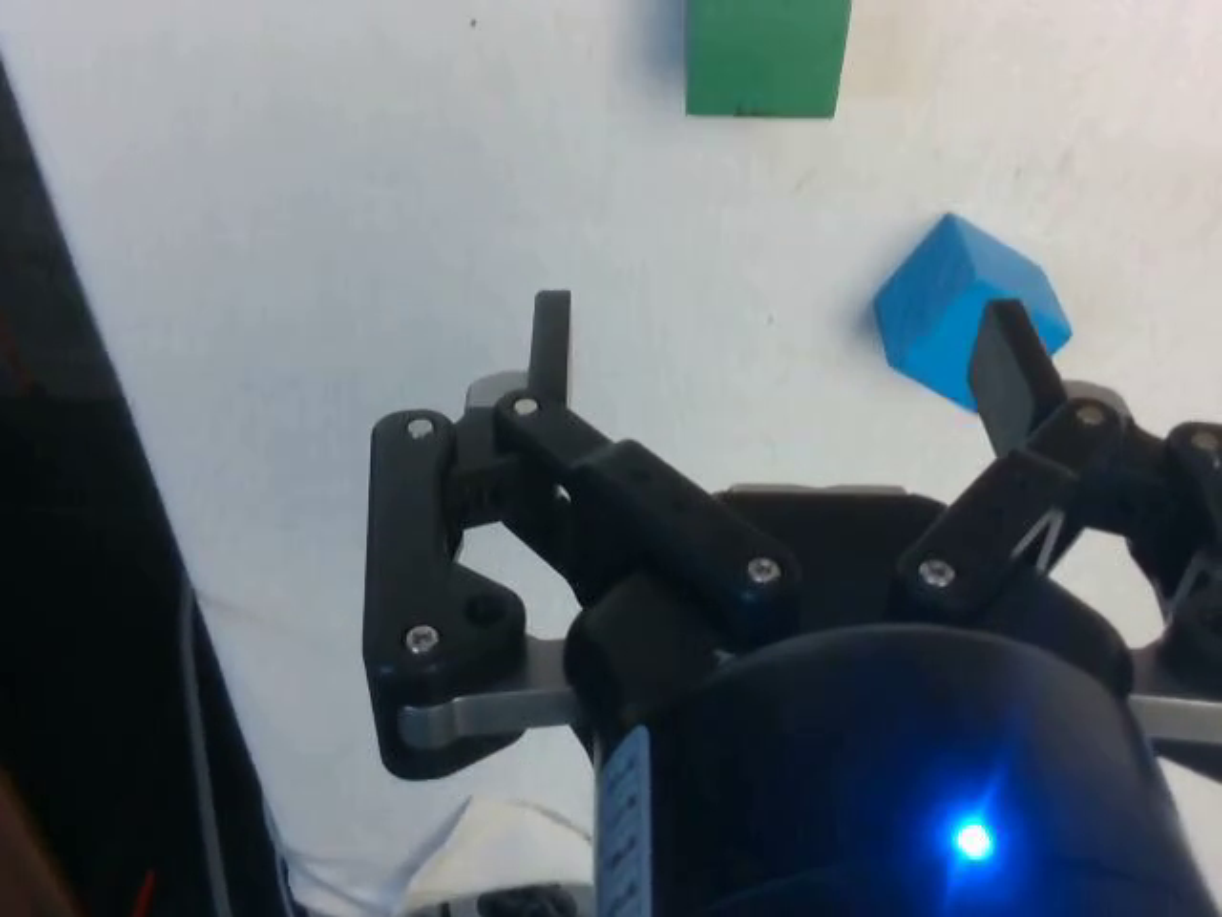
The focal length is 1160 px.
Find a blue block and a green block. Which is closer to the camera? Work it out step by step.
Blue block: pixel (930, 304), depth ≈ 44.5 cm
Green block: pixel (766, 58), depth ≈ 37.1 cm
Depths: 37.1 < 44.5
Closer to the camera: green block
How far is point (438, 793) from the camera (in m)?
0.74
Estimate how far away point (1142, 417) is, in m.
0.53
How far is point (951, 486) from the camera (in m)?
0.56
